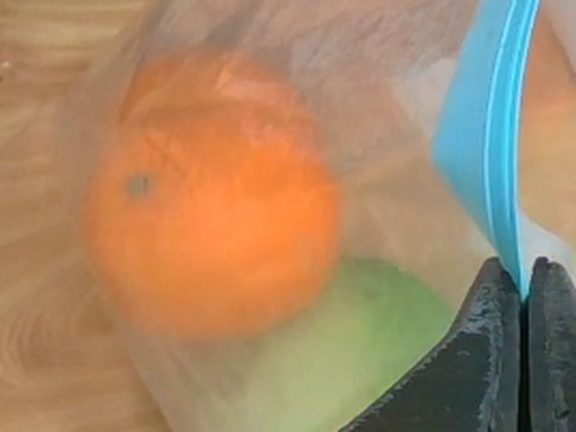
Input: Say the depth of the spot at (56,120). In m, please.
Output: approx. 0.387 m
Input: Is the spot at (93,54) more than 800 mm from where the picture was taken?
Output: nope
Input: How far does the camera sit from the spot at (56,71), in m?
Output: approx. 0.391 m
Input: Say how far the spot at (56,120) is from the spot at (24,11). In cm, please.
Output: approx. 4.5 cm
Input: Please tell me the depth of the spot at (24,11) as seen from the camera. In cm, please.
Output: approx. 39.3 cm
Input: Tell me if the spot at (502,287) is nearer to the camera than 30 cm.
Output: yep
